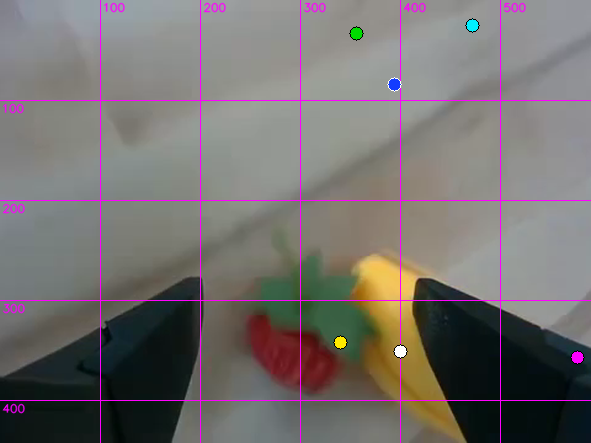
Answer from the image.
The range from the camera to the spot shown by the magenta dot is 66 millimetres.
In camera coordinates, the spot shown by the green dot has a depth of 153 millimetres.
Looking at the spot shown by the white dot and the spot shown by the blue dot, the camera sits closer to the spot shown by the white dot.
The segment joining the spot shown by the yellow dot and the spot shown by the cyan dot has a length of 149 millimetres.
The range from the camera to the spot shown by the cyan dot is 174 millimetres.
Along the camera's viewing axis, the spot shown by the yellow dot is 103 millimetres out.
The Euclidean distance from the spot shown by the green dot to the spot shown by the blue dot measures 24 millimetres.
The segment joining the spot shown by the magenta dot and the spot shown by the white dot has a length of 55 millimetres.
